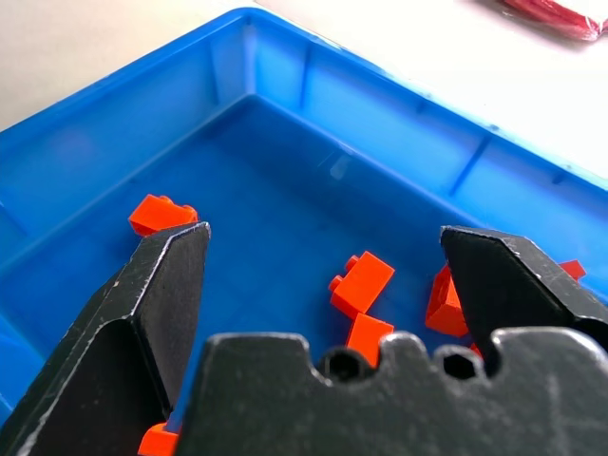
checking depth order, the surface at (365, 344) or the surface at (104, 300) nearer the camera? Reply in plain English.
The surface at (104, 300) is the nearer one.
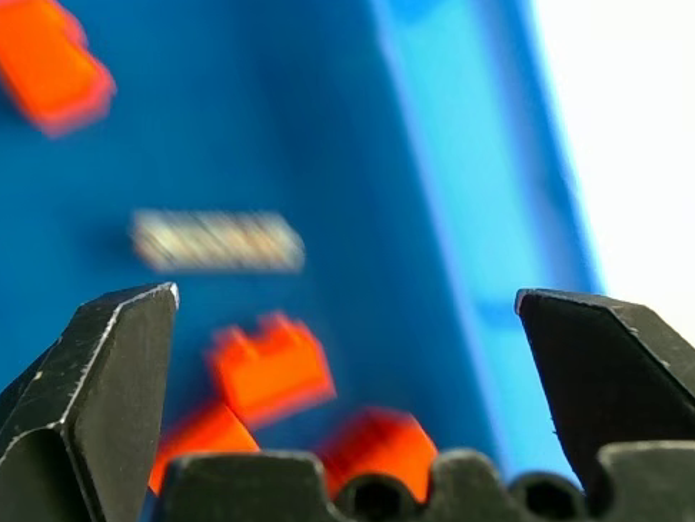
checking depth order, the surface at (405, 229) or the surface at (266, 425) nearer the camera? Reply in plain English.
The surface at (266, 425) is the nearer one.
